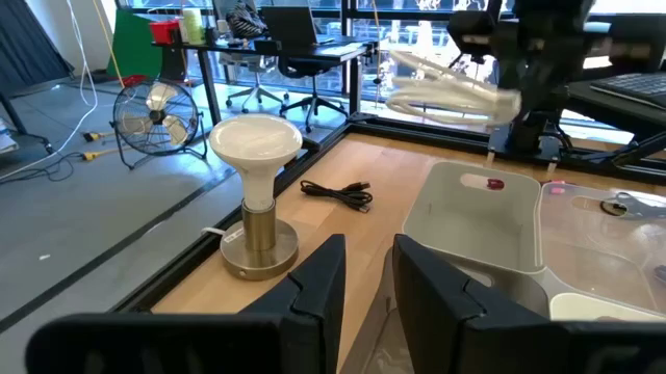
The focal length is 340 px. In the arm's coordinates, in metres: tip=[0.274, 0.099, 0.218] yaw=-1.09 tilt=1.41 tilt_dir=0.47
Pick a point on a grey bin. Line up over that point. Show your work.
Grey bin: at (478, 224)
Going straight down, the gripper lands: below the picture
Gap right in the picture ≈ 0.194 m
Gap up in the picture ≈ 0.303 m
Picture right, in the arm's axes = (cos(yaw), sin(yaw)) = (cos(-1.09), sin(-1.09)) = (0.462, -0.887)
Picture up, in the arm's axes = (-sin(yaw), cos(yaw)) = (0.887, 0.462)
Move = gap right · picture right + gap up · picture up = 0.194 · (0.462, -0.887) + 0.303 · (0.887, 0.462) = (0.358, -0.032) m
Goal = tip + move = (0.274, 0.099) + (0.358, -0.032) = (0.632, 0.067) m
Distance to move = √(0.358² + (-0.032)²) = 0.359 m
Lined up before moving (within 0.02 m)? 0.359 ≥ 0.02, so no
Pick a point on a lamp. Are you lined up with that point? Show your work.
Lamp: at (255, 197)
Going straight down, the gripper lands: below the picture
Gap right in the picture ≈ -0.097 m
Gap up in the picture ≈ 0.236 m
Picture right, in the arm's axes = (cos(yaw), sin(yaw)) = (cos(-1.09), sin(-1.09)) = (0.462, -0.887)
Picture up, in the arm's axes = (-sin(yaw), cos(yaw)) = (0.887, 0.462)
Move = gap right · picture right + gap up · picture up = -0.097 · (0.462, -0.887) + 0.236 · (0.887, 0.462) = (0.165, 0.195) m
Goal = tip + move = (0.274, 0.099) + (0.165, 0.195) = (0.439, 0.294) m
Distance to move = √(0.165² + 0.195²) = 0.255 m
Lined up (within 0.02 m)? 0.255 ≥ 0.02, so no
